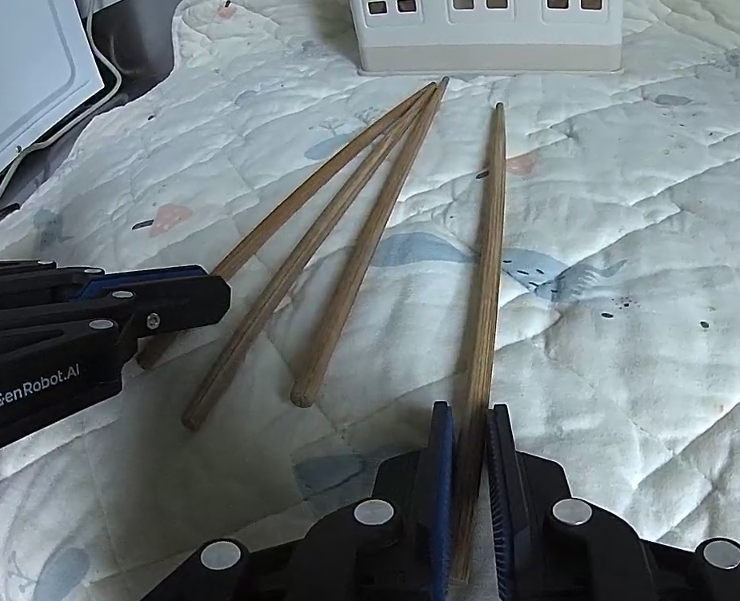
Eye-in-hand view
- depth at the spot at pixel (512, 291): 15.9 cm
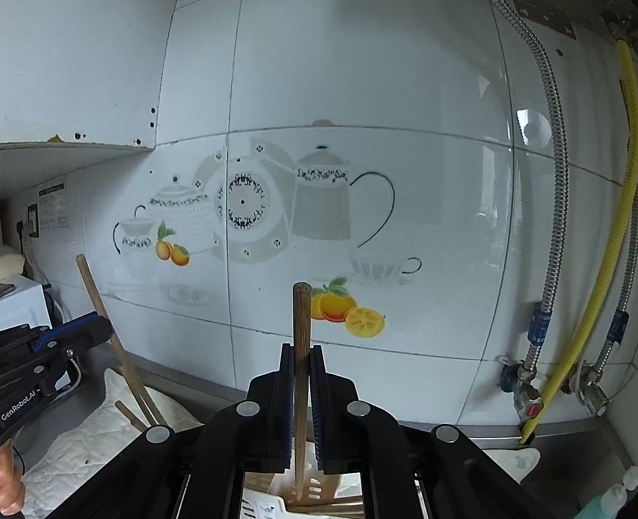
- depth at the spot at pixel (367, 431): 6.7 cm
